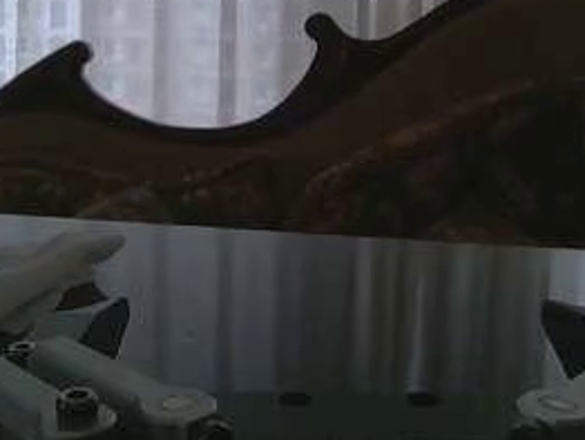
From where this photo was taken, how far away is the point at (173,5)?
247 centimetres
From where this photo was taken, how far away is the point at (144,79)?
253 centimetres
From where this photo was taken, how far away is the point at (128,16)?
249 centimetres
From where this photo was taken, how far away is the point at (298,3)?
242 centimetres
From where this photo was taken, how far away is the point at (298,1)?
242 centimetres
